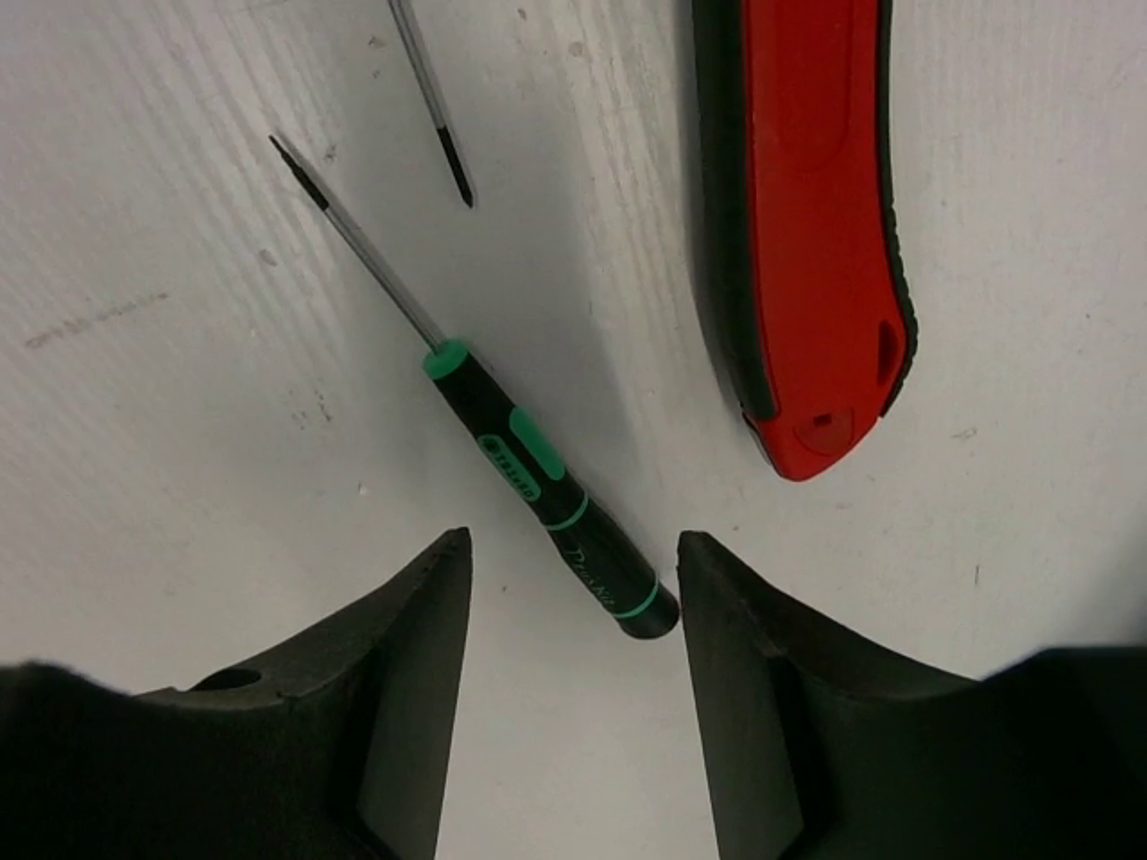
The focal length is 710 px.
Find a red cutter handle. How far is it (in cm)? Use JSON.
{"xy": [816, 217], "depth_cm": 12.6}
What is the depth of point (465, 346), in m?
0.147
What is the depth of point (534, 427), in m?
0.160
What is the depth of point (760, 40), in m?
0.109
